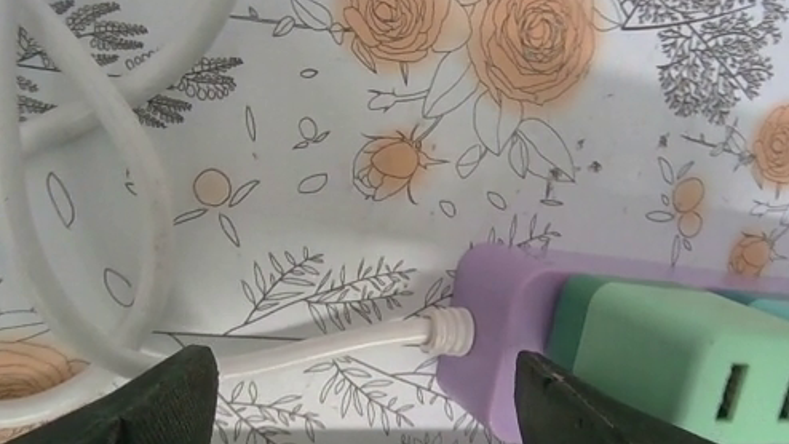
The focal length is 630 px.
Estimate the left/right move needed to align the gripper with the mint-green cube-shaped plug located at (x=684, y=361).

Right by 6.2 cm.

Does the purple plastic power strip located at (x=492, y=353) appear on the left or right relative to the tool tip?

Right.

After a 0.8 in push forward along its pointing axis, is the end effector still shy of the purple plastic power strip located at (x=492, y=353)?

No.

